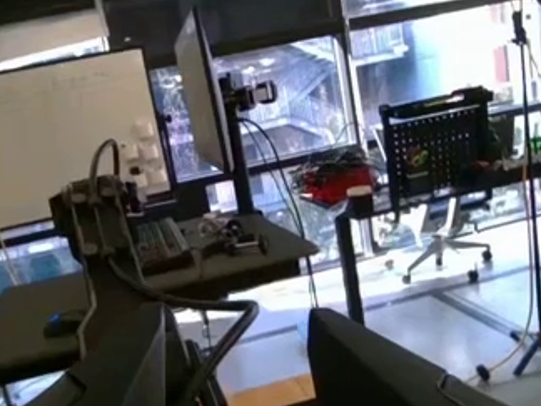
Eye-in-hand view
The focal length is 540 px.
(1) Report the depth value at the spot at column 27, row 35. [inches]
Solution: 130.0
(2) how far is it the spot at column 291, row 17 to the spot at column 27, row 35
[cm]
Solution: 171.9
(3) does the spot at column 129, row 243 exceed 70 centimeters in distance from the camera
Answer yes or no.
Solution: No.
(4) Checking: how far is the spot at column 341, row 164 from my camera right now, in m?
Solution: 2.832
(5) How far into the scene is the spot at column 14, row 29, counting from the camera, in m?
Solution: 3.276
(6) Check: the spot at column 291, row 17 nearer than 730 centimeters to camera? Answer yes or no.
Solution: Yes.
